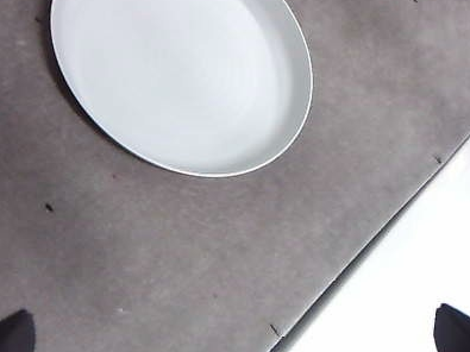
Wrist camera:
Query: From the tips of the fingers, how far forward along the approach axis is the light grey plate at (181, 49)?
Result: 28.4 centimetres
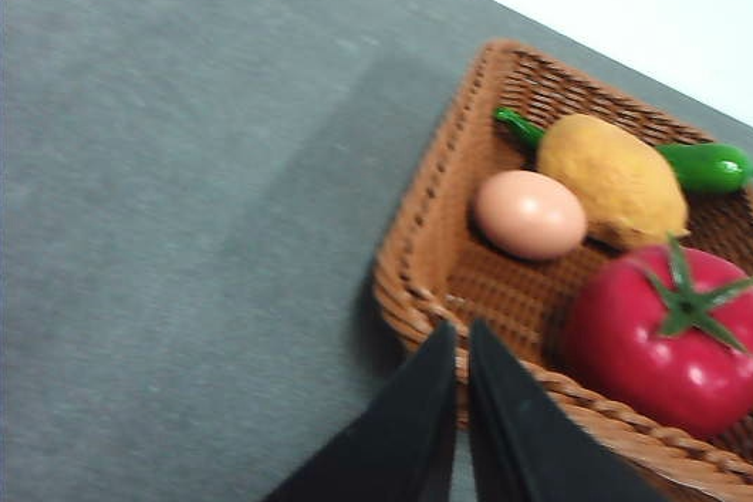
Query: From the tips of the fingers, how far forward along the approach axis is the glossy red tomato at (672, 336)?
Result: 9.5 centimetres
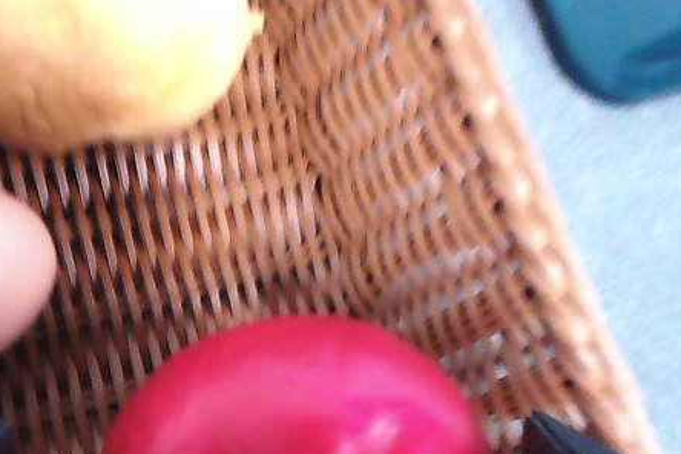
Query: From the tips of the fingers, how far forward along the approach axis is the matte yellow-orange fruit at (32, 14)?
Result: 4.7 centimetres
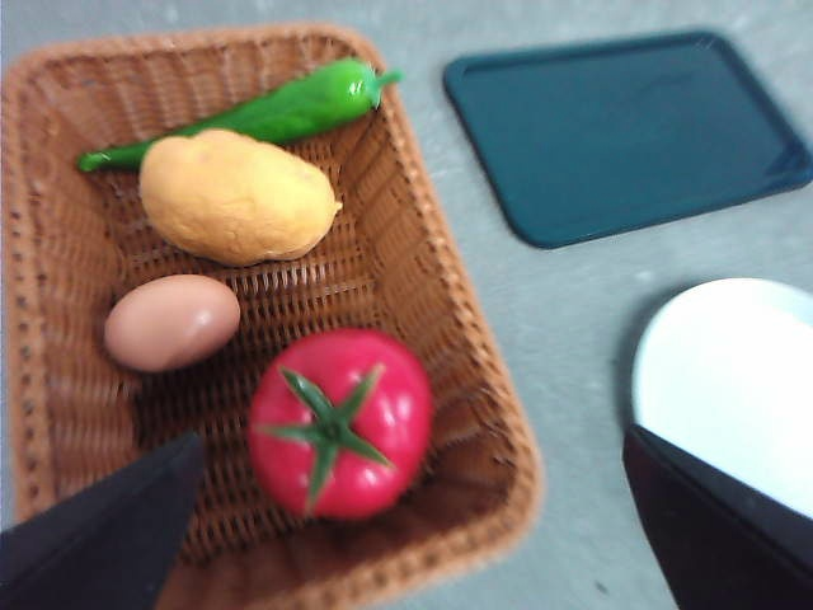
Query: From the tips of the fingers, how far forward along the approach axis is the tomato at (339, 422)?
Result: 8.8 centimetres
